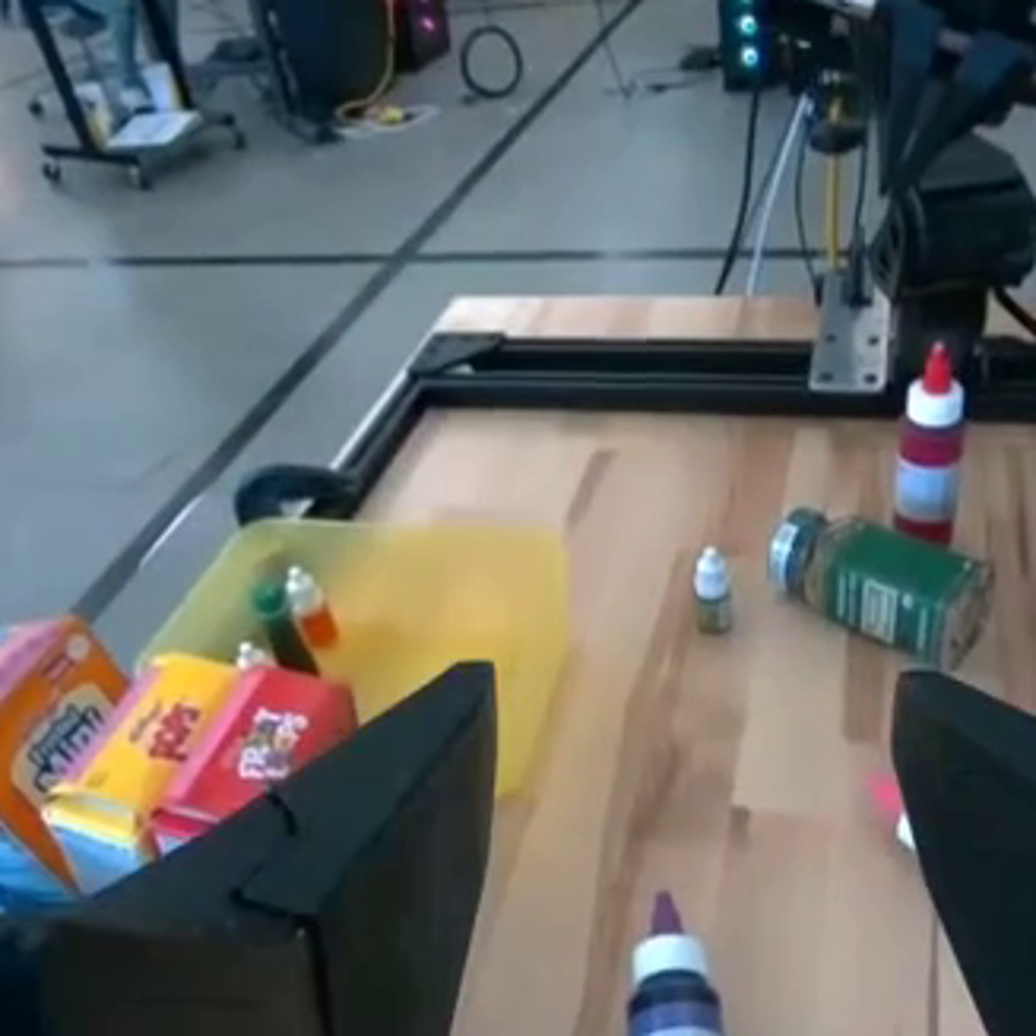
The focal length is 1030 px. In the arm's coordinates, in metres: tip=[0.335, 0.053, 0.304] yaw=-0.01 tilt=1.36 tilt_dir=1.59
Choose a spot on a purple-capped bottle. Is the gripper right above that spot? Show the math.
Purple-capped bottle: at (676, 1005)
Spot straight below the gripper: below the picture
Error right in the picture: about -0.011 m
Error up in the picture: about 0.140 m
Picture right, in the arm's axes = (cos(yaw), sin(yaw)) = (cos(-0.01), sin(-0.01)) = (1.000, -0.010)
Picture up, in the arm's axes = (-sin(yaw), cos(yaw)) = (0.010, 1.000)
Move = error right * picture right + error up * picture up = -0.011 * (1.000, -0.010) + 0.140 * (0.010, 1.000) = (-0.010, 0.140) m
Target = tip + move = (0.335, 0.053) + (-0.010, 0.140) = (0.325, 0.193) m
Length of the move = sqrt((-0.010)^2 + 0.140^2) = 0.140 m
Lined up (within 0.02 m)? 0.140 >= 0.02, so no
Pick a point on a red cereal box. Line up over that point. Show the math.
Red cereal box: at (283, 723)
Spot straight below the gripper: below the picture
Error right in the picture: about -0.143 m
Error up in the picture: about 0.189 m
Picture right, in the arm's axes = (cos(yaw), sin(yaw)) = (cos(-0.01), sin(-0.01)) = (1.000, -0.010)
Picture up, in the arm's axes = (-sin(yaw), cos(yaw)) = (0.010, 1.000)
Move = error right * picture right + error up * picture up = -0.143 * (1.000, -0.010) + 0.189 * (0.010, 1.000) = (-0.141, 0.190) m
Target = tip + move = (0.335, 0.053) + (-0.141, 0.190) = (0.194, 0.243) m
Length of the move = sqrt((-0.141)^2 + 0.190^2) = 0.237 m
Lined up before moving (within 0.02 m)? 0.237 >= 0.02, so no
